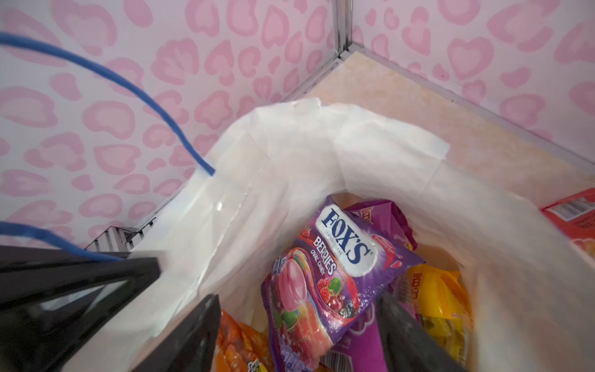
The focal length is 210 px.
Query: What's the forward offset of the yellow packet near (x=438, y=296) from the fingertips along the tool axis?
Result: 2.9 inches
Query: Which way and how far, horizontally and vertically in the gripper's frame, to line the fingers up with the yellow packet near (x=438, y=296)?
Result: right 5.7 inches; down 3.8 inches
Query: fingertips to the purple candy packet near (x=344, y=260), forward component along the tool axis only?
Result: 3.3 inches
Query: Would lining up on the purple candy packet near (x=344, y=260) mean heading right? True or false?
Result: true
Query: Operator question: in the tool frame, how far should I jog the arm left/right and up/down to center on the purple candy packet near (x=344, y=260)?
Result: right 1.9 inches; down 2.3 inches
